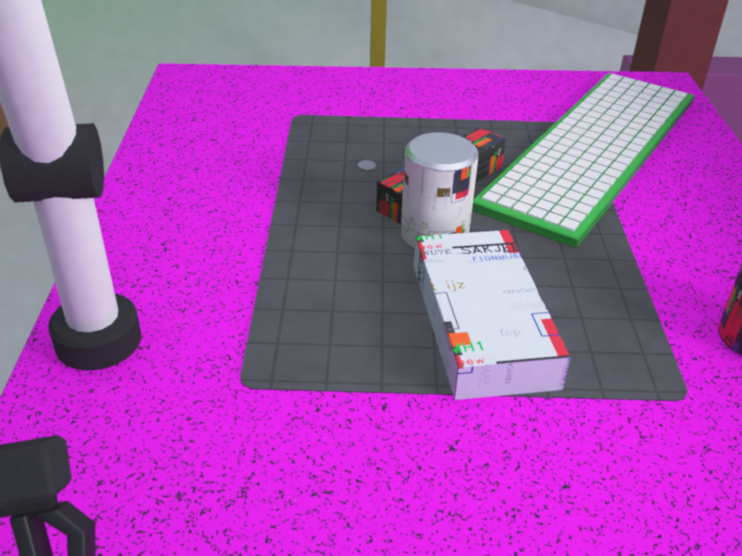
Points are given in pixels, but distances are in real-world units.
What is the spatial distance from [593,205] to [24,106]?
1.987ft

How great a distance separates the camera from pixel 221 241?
0.882 meters

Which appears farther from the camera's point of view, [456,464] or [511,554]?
[456,464]

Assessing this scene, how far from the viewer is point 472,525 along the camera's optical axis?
60.5 centimetres

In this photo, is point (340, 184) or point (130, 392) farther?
point (340, 184)

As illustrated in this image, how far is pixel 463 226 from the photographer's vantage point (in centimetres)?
85.5

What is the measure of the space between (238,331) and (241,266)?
10.3cm

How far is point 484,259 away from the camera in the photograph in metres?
0.796

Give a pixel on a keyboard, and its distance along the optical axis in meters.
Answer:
[584,159], 1.004 meters

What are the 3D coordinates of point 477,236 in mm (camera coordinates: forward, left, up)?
(827, -107, 42)

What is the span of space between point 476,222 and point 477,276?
0.514 ft

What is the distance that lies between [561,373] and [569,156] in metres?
0.393

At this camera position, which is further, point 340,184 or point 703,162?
point 703,162

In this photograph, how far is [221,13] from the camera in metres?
3.647

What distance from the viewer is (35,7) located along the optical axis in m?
0.528

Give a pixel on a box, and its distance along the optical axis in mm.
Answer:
[488, 316], 729 mm

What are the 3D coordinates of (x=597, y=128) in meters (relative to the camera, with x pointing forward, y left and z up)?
(1.067, -0.296, 0.195)

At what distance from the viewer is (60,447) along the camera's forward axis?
1.276 ft

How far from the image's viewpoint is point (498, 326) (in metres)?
0.719
